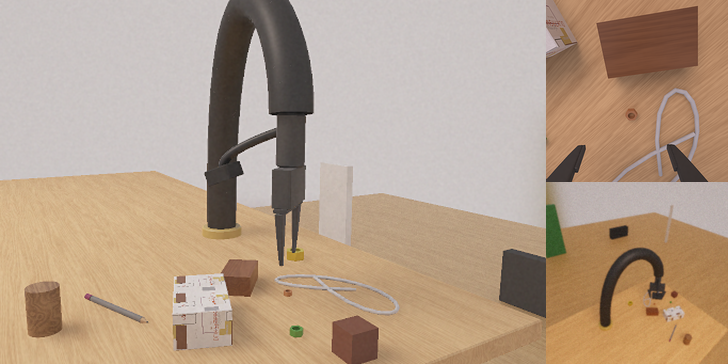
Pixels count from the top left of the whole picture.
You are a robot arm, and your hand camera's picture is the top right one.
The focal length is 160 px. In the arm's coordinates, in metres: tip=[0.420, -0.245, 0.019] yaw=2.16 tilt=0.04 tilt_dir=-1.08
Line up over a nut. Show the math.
Nut: pixel (630, 117)
Where the gripper would land: (628, 113)
Offset right in the image ≈ 0.003 m
Offset up in the image ≈ -0.003 m
Image right, in the arm's axes = (cos(yaw), sin(yaw)) = (cos(2.16), sin(2.16)) = (-0.556, 0.831)
Image up, in the arm's axes = (-sin(yaw), cos(yaw)) = (-0.831, -0.556)
Move = offset right * image right + offset up * image up = 0.003 * (-0.556, 0.831) + (-0.003) * (-0.831, -0.556) = (0.001, 0.004) m
Target = tip + move = (0.420, -0.245) + (0.001, 0.004) = (0.421, -0.241) m
Distance to move = sqrt(0.001^2 + 0.004^2) = 0.004 m
Lined up to begin with (within 0.02 m)? 0.004 < 0.02, so yes
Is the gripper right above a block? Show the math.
Block: pixel (650, 42)
Where the gripper would land: (628, 113)
Offset right in the image ≈ 0.020 m
Offset up in the image ≈ 0.088 m
Image right, in the arm's axes = (cos(yaw), sin(yaw)) = (cos(2.16), sin(2.16)) = (-0.556, 0.831)
Image up, in the arm's axes = (-sin(yaw), cos(yaw)) = (-0.831, -0.556)
Move = offset right * image right + offset up * image up = 0.020 * (-0.556, 0.831) + 0.088 * (-0.831, -0.556) = (-0.084, -0.032) m
Target = tip + move = (0.420, -0.245) + (-0.084, -0.032) = (0.336, -0.277) m
Distance to move = sqrt((-0.084)^2 + (-0.032)^2) = 0.090 m
Lined up (within 0.02 m)? 0.090 >= 0.02, so no
